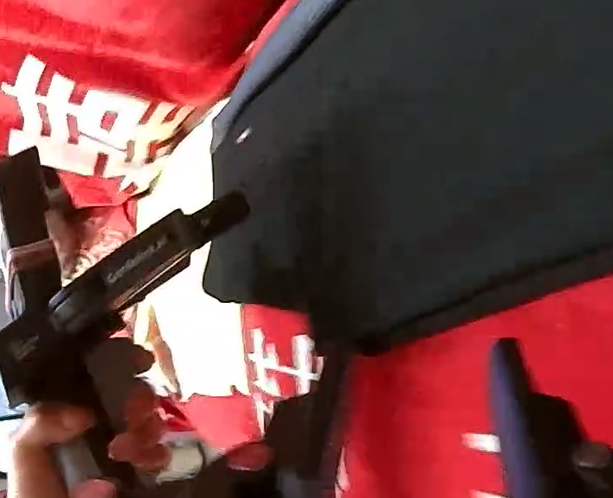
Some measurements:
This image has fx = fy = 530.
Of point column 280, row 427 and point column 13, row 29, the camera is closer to point column 280, row 427.
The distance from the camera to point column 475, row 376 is 18.6 centimetres.
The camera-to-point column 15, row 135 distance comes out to 73.1 centimetres.
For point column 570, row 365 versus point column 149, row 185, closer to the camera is point column 570, row 365.
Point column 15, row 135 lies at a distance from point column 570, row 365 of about 82.4 centimetres.
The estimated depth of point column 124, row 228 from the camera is 103.0 centimetres.
